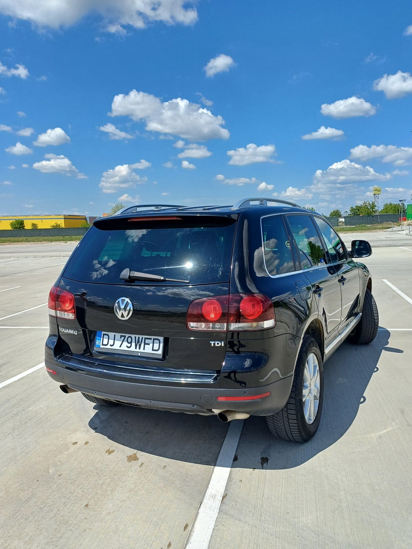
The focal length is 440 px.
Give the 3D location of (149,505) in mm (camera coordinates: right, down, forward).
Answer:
(-326, 1343, 2514)

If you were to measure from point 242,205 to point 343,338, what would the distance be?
2082 mm

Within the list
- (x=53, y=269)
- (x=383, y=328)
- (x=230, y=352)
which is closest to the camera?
(x=230, y=352)

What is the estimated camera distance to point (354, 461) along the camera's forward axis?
114 inches

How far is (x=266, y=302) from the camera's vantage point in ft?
8.76

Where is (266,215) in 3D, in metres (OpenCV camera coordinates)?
(0.44, -0.43, 3.21)

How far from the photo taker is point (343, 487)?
2623 millimetres

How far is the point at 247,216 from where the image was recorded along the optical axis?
116 inches

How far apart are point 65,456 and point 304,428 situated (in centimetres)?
171

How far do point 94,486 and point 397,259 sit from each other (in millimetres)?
16396

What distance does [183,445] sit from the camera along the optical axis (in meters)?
3.16

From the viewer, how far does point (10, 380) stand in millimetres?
4762

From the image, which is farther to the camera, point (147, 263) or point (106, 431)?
point (106, 431)

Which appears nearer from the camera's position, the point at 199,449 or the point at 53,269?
the point at 199,449

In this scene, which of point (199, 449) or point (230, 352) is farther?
point (199, 449)

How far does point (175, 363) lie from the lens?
2716 mm

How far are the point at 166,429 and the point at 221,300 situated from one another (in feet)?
4.59

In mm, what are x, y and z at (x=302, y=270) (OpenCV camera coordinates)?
(756, -28, 3419)

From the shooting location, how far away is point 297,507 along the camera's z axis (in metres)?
2.45

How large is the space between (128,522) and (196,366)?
3.03 ft

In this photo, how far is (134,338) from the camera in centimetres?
285

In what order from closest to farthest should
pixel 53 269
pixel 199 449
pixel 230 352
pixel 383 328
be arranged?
1. pixel 230 352
2. pixel 199 449
3. pixel 383 328
4. pixel 53 269

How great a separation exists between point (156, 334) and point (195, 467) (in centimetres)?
94
